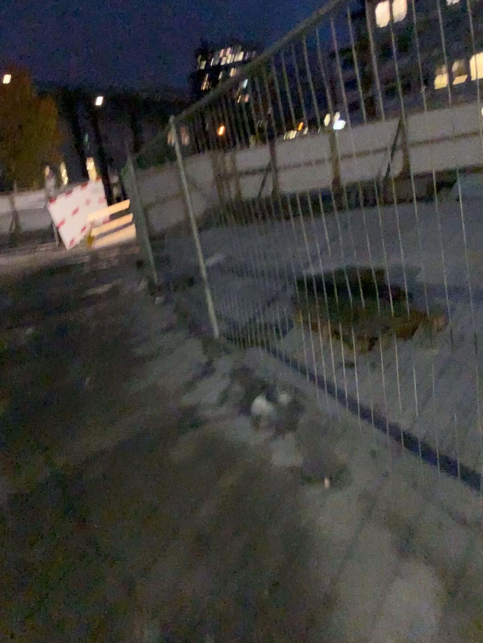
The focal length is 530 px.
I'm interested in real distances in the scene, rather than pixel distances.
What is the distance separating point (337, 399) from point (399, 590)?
953 millimetres

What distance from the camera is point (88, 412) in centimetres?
413

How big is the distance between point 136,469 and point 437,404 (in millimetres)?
1780

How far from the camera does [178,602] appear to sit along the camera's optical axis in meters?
2.00

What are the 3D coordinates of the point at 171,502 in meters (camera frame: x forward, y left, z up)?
(2.66, 0.35, -0.94)

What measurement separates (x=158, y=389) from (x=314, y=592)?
261 cm

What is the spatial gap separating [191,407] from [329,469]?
1437 mm

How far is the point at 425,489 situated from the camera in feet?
7.36

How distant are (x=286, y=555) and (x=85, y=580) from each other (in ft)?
2.76

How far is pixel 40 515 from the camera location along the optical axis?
2.79m

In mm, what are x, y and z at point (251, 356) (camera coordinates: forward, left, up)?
(3758, -79, -297)

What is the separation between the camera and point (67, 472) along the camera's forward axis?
10.5 feet

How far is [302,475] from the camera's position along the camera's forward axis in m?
2.67

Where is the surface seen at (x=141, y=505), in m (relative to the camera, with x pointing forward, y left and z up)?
(2.70, 0.50, -0.96)

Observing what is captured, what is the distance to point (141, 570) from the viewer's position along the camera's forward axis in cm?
221

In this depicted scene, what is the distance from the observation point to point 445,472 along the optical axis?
2.43 metres

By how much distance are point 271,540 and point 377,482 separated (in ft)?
1.85

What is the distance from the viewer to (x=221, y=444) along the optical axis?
3.18 metres
